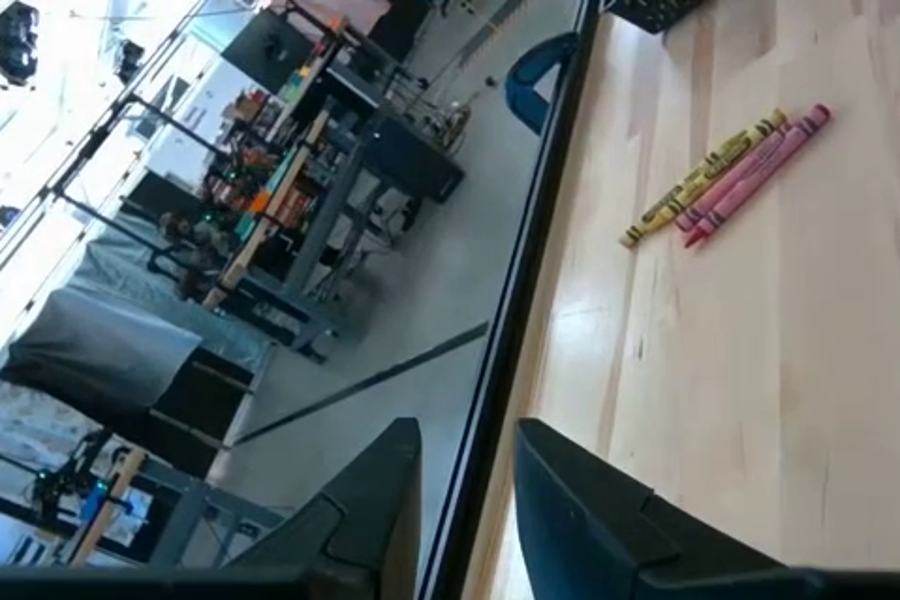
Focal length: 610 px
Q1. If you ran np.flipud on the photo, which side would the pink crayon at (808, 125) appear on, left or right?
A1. right

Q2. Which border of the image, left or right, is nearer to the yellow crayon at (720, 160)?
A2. right

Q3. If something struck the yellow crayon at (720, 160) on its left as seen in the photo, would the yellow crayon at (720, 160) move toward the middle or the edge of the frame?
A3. the edge

